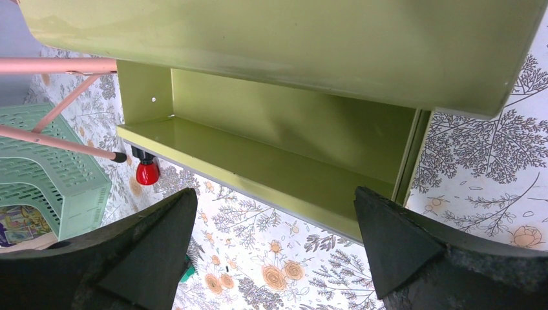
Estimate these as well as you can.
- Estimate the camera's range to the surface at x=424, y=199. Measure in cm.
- I'd estimate 25.7 cm.
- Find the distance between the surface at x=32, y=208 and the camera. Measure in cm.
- Looks like 63.4 cm.
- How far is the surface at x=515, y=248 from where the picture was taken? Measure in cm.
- Maybe 6.9 cm.
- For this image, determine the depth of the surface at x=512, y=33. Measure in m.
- Maybe 0.063 m.
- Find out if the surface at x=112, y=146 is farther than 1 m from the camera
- no
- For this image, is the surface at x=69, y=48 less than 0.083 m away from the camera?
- no
